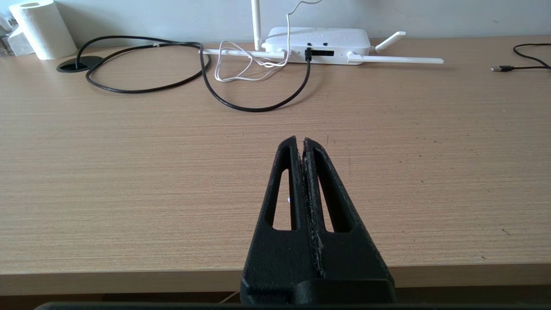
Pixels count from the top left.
Between the spot at pixel (419, 169) and the spot at pixel (442, 119), which is at greater depth? -> the spot at pixel (442, 119)
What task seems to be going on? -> No clear task is visible; the black gripper is closed and held over a mostly empty desk.
Give an estimate of the distance between the spot at pixel (442, 119) and the router at (318, 41). A rough figure will do. -> 27 centimetres
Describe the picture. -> A black gripper points over a light wooden desk with a white router, black and white cables and a white paper roll near the wall.
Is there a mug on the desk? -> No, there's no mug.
For this image, determine the depth of the router at (318, 41). A rough figure will do. -> 54 centimetres
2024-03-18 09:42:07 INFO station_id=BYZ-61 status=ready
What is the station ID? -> The station ID is BYZ-61.
